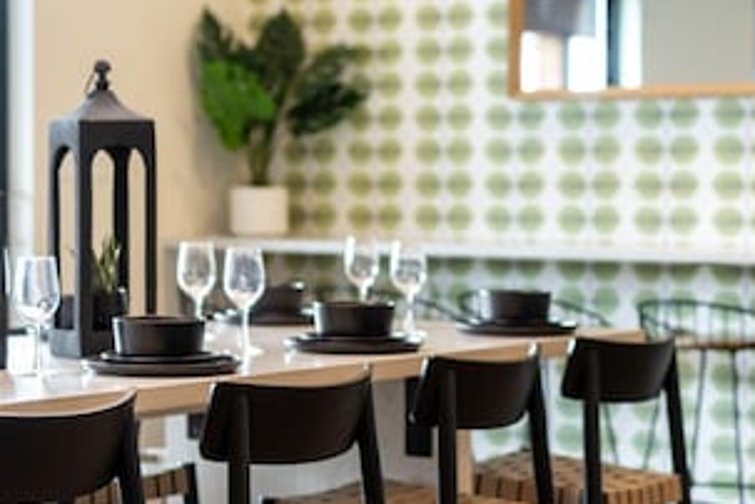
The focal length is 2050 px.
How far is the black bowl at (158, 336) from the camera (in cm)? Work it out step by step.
Endpoints: (113, 336), (204, 336)
True span ≈ 16.6 cm
Span in the image = 204 - 113 = 91 px
Distance from the camera = focal length * true span / span in the image = 2050 * 16.6 / 91 = 374.0 cm
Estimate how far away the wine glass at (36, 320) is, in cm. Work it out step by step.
Endpoints: (36, 255), (36, 376)
True span ≈ 21.4 cm
Span in the image = 376 - 255 = 121 px
Distance from the camera = focal length * true span / span in the image = 2050 * 21.4 / 121 = 362.6 cm
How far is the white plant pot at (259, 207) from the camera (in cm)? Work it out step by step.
Endpoints: (228, 211), (289, 211)
True span ≈ 21.2 cm
Span in the image = 289 - 228 = 61 px
Distance from the camera = focal length * true span / span in the image = 2050 * 21.2 / 61 = 712.5 cm
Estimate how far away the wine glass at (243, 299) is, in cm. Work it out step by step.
Endpoints: (243, 245), (243, 364)
True span ≈ 24.3 cm
Span in the image = 364 - 245 = 119 px
Distance from the camera = focal length * true span / span in the image = 2050 * 24.3 / 119 = 418.6 cm
